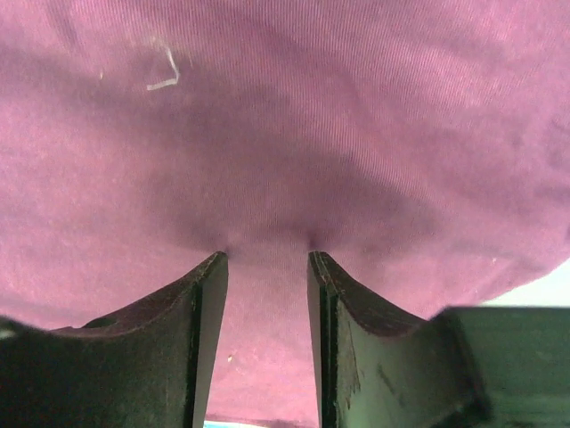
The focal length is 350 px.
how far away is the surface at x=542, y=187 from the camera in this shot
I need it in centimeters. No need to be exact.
13 centimeters

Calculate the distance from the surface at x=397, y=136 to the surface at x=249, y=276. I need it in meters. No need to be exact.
0.09 meters

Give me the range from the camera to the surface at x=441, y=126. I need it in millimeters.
115 millimeters

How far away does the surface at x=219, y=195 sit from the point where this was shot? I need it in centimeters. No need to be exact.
13 centimeters

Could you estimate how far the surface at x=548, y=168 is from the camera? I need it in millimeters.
128 millimeters

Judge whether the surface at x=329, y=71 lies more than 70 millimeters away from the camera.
Yes

